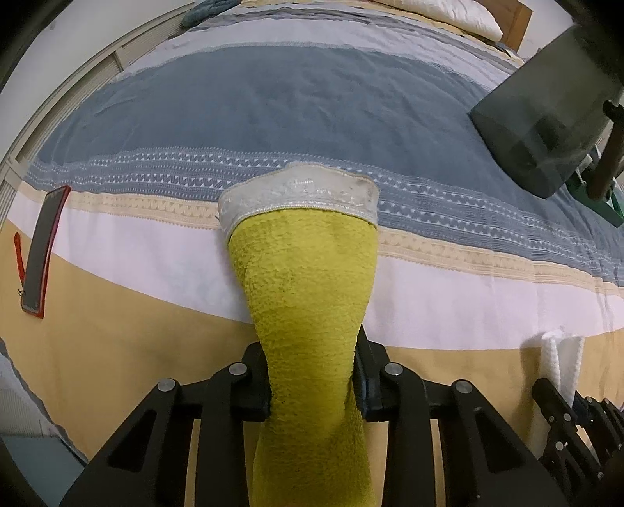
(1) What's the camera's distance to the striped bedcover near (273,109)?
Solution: 18.7 centimeters
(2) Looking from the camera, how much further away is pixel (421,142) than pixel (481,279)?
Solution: 4.2 centimeters
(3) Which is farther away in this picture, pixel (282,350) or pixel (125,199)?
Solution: Pixel (125,199)
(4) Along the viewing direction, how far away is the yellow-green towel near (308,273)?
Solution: 9.0 centimeters
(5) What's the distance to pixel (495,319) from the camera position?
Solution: 12.3 centimeters
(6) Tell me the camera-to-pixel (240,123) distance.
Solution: 18.0 centimeters
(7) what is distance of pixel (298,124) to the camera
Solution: 17.8 centimeters
